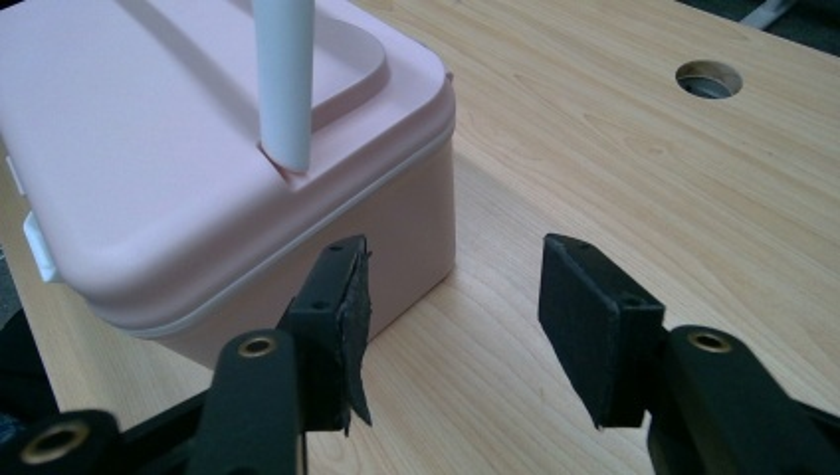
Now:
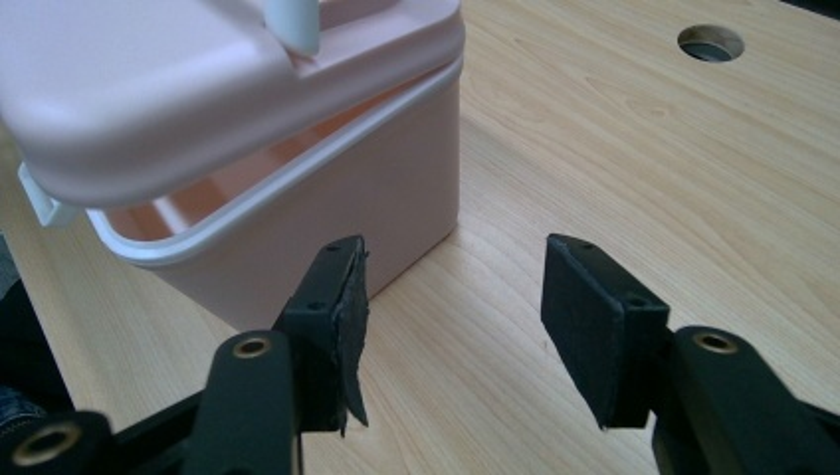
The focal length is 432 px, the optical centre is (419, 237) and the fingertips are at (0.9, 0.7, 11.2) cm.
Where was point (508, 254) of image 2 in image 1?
[504, 296]
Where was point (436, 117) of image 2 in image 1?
[429, 176]
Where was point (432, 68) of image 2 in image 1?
[421, 144]
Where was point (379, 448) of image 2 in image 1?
out of view
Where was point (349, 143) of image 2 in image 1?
[342, 210]
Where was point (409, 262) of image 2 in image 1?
[406, 305]
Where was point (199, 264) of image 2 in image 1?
[201, 329]
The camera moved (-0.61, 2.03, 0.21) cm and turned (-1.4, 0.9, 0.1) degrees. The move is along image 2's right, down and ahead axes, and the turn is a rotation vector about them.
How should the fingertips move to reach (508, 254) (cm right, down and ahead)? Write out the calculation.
Same point in image 1: (504, 296)
Lens distortion: small
Corrected for the turn = (504, 296) rotated by (1.4, -0.9, -0.1) degrees = (497, 285)
Parallax in y = 285 - 254 = 31 px
Pixels from centre = 285 - 237 = 48 px
Depth = (focal length × move down - pixels from centre × move ahead) / parallax = (432 × 2.03 - 48 × 0.21) / 31 = (876.96 - 10.08) / 31 = 866.88 / 31 = 28.0 cm
Right of the camera = (x - centre x) × depth / focal length = (508 - 419) × 28.0 / 432 = 5.8 cm
Down from the camera = (y - centre y) × depth / focal length = (254 - 237) × 28.0 / 432 = 1.1 cm
From the fingertips = (right, down, depth) - fingertips = (5.8, 1.1, 28.0) - (0.9, 0.7, 11.2) = (4.9, 0.4, 16.8) cm
Between the fingers? no
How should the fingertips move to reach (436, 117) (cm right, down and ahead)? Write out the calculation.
Same point in image 1: (429, 176)
Lens distortion: small
Corrected for the turn = (429, 176) rotated by (1.4, -0.9, -0.1) degrees = (422, 165)
Parallax in y = 165 - 117 = 48 px
Pixels from centre = 165 - 237 = -72 px
Depth = (focal length × move down - pixels from centre × move ahead) / parallax = (432 × 2.03 - (-72) × 0.21) / 48 = (876.96 - (-15.12)) / 48 = 892.08 / 48 = 18.6 cm
Right of the camera = (x - centre x) × depth / focal length = (436 - 419) × 18.6 / 432 = 0.7 cm
Down from the camera = (y - centre y) × depth / focal length = (117 - 237) × 18.6 / 432 = -5.2 cm
From the fingertips = (right, down, depth) - fingertips = (0.7, -5.2, 18.6) - (0.9, 0.7, 11.2) = (-0.2, -5.9, 7.4) cm
Between the fingers? no
